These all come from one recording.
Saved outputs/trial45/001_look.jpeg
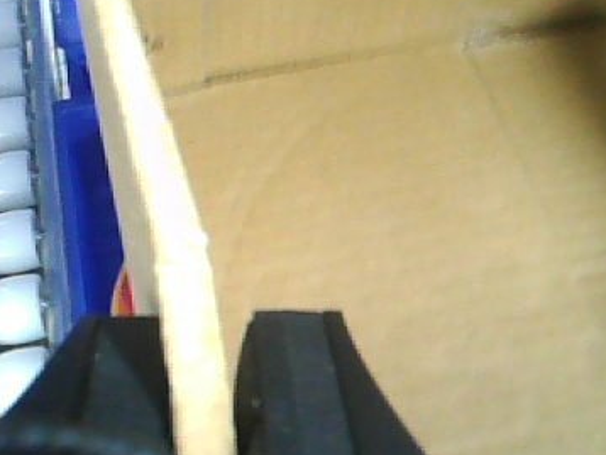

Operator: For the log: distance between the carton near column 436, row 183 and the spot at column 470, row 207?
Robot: Close to 1.6 centimetres.
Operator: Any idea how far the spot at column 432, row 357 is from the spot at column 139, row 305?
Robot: Around 20.6 centimetres, point to point.
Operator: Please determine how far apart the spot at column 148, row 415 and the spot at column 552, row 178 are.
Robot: The distance is about 27.9 centimetres.
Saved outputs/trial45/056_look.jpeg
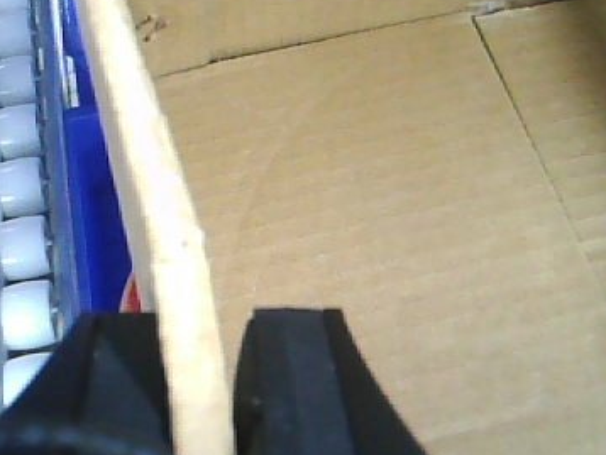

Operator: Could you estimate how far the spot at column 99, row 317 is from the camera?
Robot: Looks like 10.8 centimetres.
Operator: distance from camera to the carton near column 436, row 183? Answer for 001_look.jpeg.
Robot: 33.4 centimetres from the camera.
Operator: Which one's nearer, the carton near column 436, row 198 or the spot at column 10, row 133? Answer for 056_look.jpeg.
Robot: I'd say the carton near column 436, row 198.
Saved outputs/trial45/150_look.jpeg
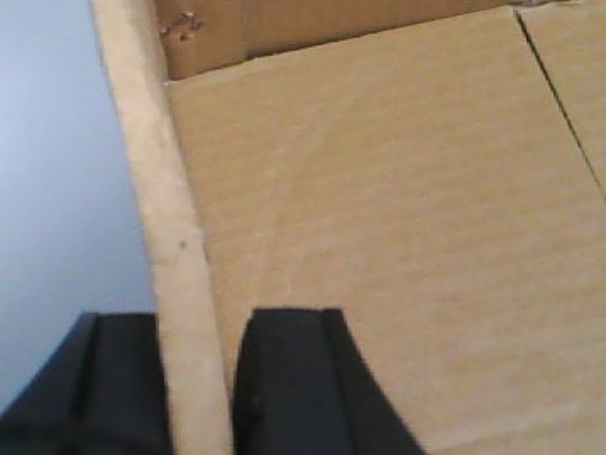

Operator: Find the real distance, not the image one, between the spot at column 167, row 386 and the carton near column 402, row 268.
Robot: About 21.6 centimetres, straight-line.
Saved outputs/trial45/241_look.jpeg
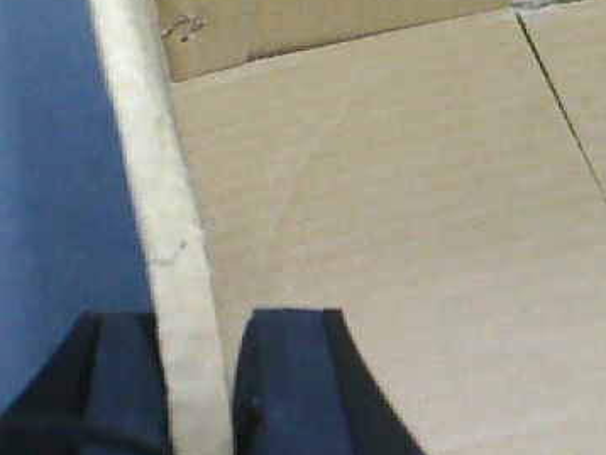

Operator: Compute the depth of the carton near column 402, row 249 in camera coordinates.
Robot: It's roughly 30.7 centimetres from the lens.
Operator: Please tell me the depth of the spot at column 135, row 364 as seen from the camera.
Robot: The camera is 9.3 centimetres from the spot at column 135, row 364.
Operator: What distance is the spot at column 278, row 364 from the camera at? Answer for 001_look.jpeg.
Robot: Roughly 9.7 centimetres from the viewpoint.
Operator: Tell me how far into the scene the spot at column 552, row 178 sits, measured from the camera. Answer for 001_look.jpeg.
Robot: 34.3 centimetres.
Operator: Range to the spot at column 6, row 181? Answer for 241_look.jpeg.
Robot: Depth: 44.0 centimetres.
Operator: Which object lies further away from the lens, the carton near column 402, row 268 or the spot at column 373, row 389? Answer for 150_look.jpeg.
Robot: That's the carton near column 402, row 268.
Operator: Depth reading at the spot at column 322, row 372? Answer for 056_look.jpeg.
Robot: About 9.8 centimetres from the camera.
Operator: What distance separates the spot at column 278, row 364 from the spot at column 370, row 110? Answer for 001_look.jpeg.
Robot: Roughly 25.6 centimetres in a straight line.
